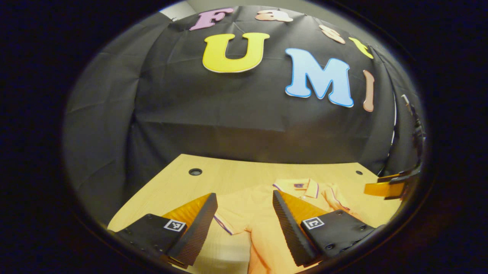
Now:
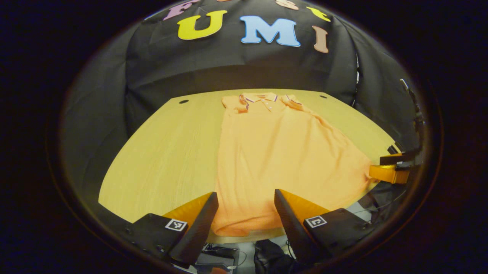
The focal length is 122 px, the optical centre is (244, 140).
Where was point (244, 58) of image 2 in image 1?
[286, 122]
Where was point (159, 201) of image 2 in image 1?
out of view
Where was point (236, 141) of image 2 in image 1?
out of view
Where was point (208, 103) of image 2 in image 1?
[230, 192]
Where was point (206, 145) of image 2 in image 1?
out of view
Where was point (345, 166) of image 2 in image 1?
out of view
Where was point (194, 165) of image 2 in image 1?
out of view
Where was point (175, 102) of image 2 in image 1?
[184, 168]
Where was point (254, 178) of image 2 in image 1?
out of view
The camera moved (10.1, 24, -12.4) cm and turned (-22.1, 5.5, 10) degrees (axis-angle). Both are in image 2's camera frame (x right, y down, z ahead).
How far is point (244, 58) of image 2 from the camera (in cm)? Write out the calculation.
Match in image 1: (286, 122)
Lens distortion: too large to triangulate
Depth ≈ 56.5 cm
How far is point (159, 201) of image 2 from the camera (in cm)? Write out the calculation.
Match in image 1: out of view, so can't triangulate
Depth ≈ 15.5 cm
